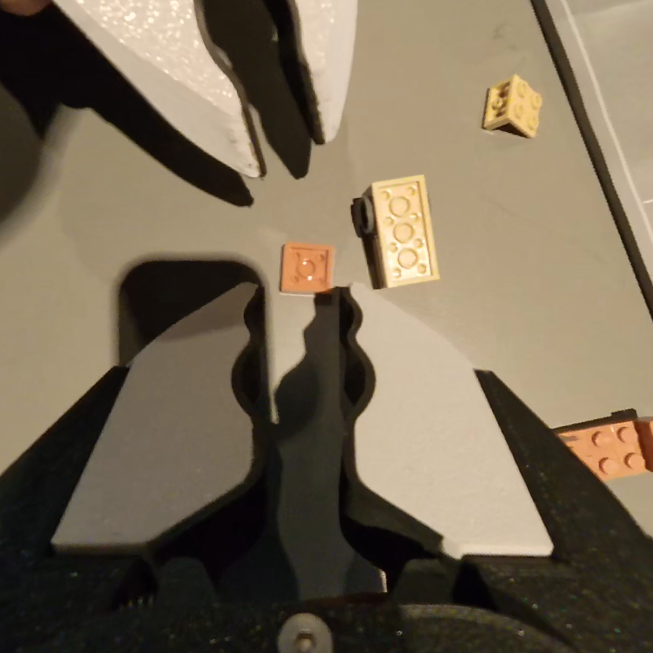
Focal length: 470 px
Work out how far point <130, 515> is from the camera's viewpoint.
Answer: Around 6.5 centimetres.
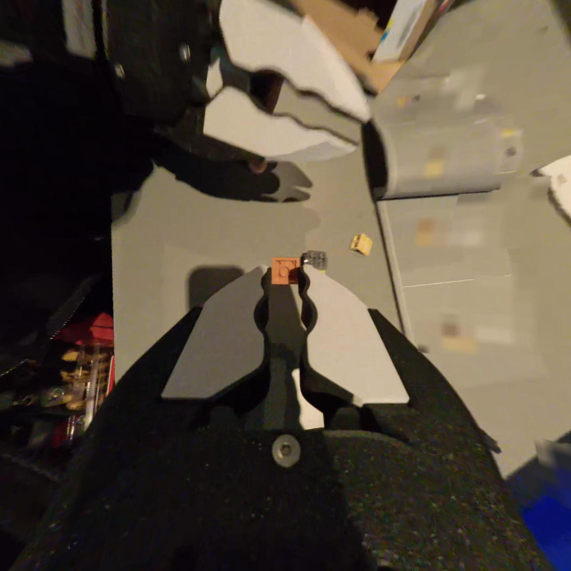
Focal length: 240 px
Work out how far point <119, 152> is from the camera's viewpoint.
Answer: Around 22.0 centimetres.
